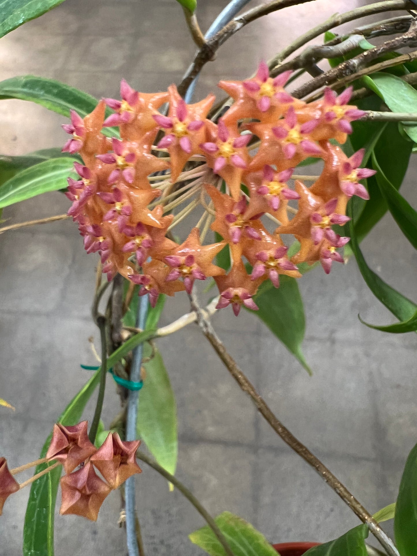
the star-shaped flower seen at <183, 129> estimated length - 2 cm
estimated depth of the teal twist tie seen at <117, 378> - 24 cm
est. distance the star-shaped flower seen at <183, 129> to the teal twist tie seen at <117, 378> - 12 cm
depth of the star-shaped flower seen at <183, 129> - 15 cm
